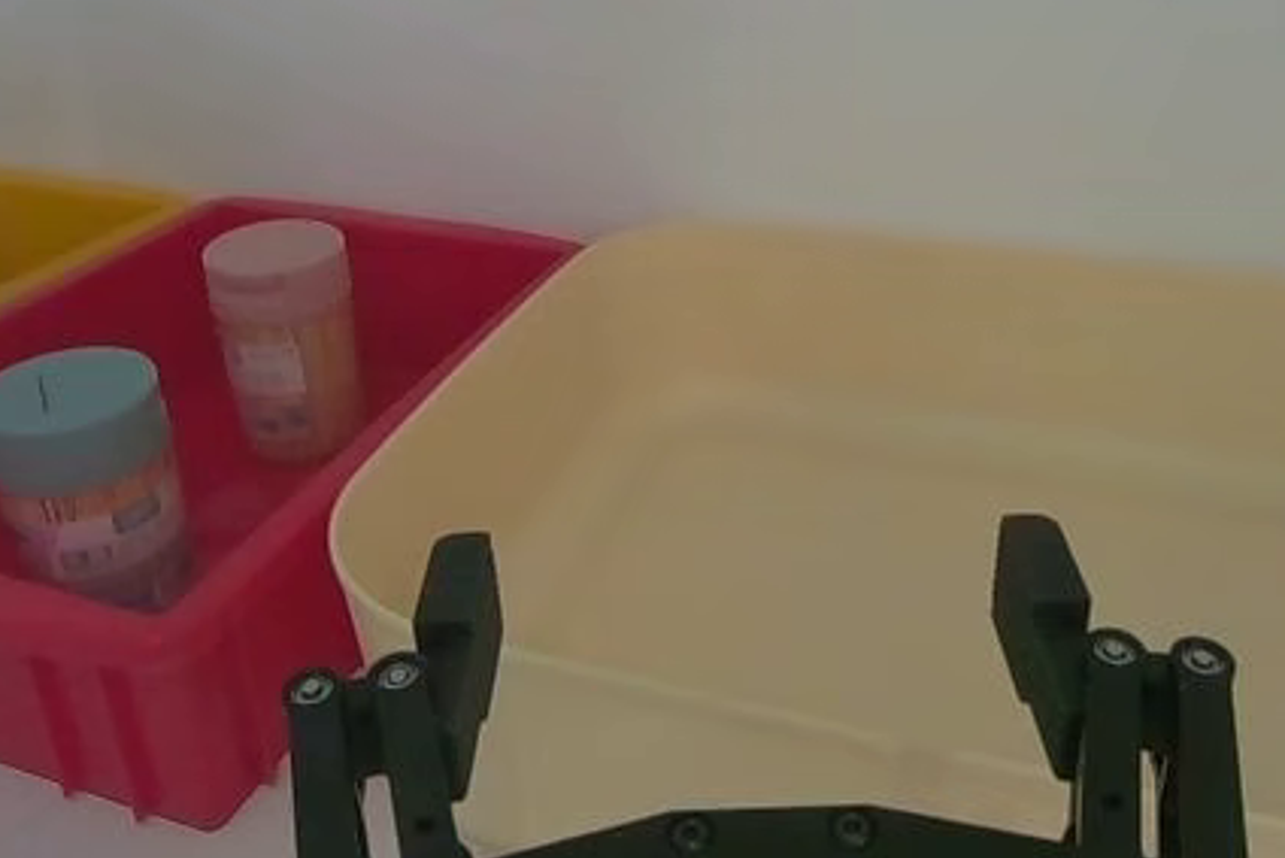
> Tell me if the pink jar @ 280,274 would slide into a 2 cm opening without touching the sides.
No
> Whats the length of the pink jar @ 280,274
8.9 cm
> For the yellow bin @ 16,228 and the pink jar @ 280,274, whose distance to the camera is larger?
The yellow bin
